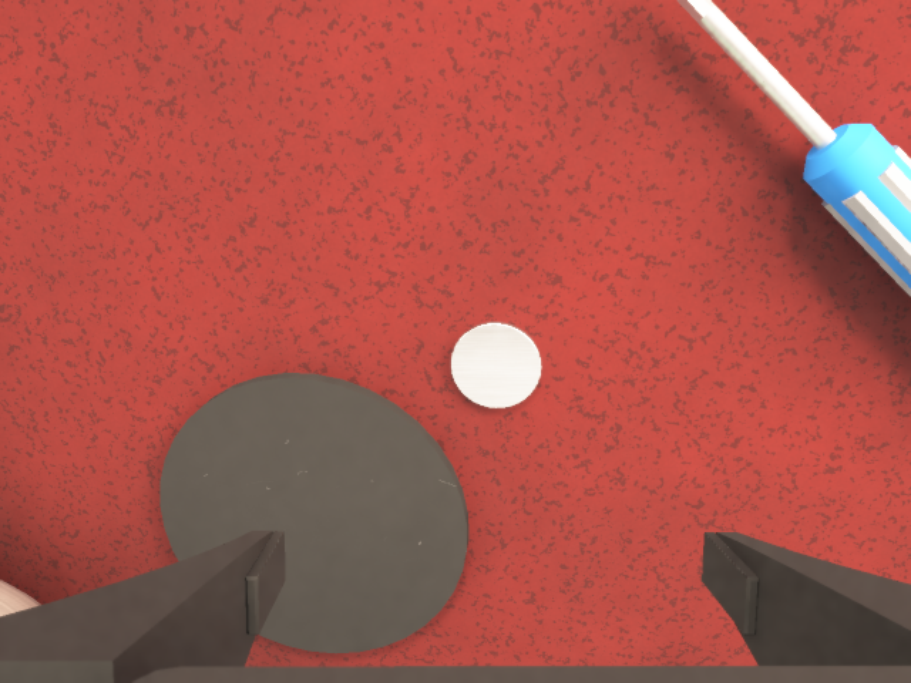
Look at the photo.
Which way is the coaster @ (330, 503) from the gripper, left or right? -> left
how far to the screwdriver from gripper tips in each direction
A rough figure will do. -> right by 68 mm; up by 76 mm; forward by 13 mm
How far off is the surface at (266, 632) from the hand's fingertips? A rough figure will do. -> 114 mm
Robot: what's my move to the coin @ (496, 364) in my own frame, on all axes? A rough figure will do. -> right by 3 mm; up by 30 mm; forward by 47 mm
